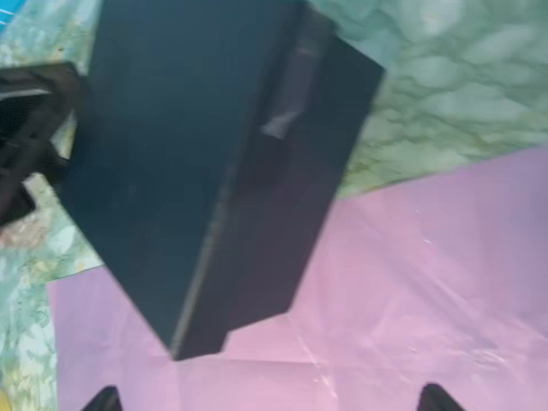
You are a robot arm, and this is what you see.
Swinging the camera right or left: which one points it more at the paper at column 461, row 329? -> right
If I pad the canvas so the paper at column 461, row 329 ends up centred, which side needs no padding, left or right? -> left
